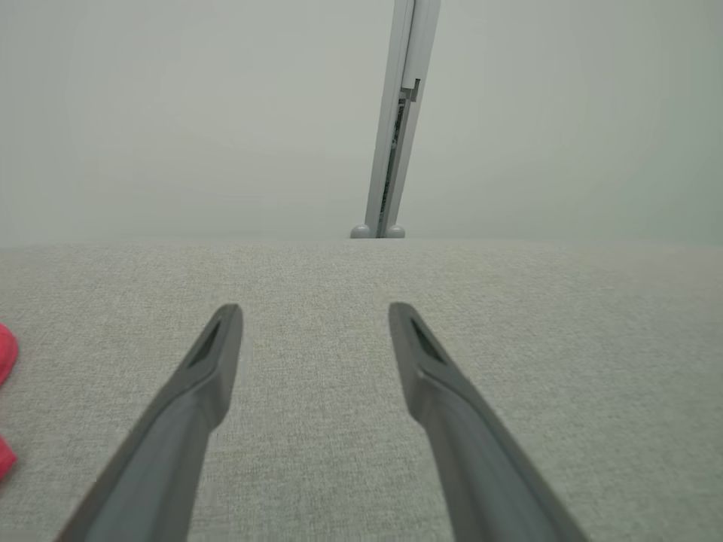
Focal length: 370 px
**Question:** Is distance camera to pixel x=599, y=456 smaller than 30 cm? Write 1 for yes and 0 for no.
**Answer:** 1

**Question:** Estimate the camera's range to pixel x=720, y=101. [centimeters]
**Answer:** Roughly 77.2 cm

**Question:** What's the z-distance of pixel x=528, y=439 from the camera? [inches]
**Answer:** Roughly 7.7 in

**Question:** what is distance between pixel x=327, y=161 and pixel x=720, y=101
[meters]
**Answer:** Roughly 0.807 m

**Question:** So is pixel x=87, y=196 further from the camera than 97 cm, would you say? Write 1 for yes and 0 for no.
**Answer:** 0

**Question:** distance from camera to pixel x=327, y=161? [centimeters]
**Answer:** Roughly 65.7 cm

